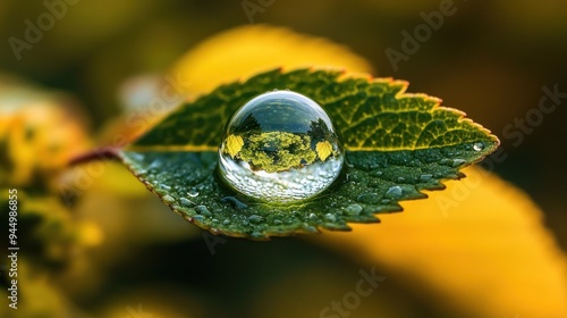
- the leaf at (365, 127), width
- 10 mm
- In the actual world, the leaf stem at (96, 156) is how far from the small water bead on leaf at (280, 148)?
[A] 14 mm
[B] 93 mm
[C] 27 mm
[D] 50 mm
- A
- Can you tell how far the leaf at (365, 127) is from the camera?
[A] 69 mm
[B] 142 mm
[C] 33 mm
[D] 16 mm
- A
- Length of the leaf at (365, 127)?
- 23 mm
